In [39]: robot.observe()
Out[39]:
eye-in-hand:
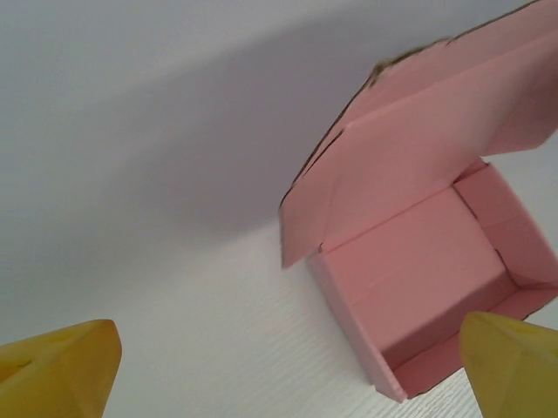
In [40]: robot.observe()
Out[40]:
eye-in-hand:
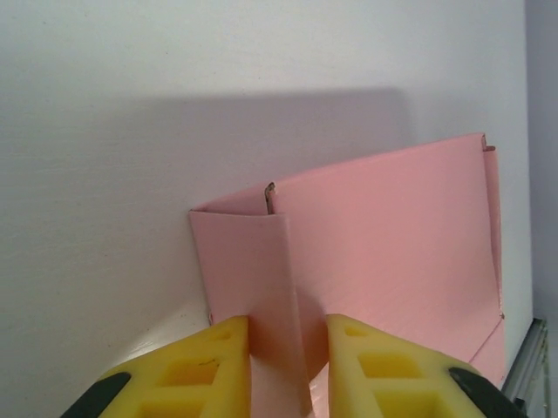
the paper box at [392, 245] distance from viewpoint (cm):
12.2
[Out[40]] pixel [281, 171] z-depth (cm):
13.8
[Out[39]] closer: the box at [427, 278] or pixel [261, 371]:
pixel [261, 371]
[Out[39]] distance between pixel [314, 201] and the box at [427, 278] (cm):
15.8
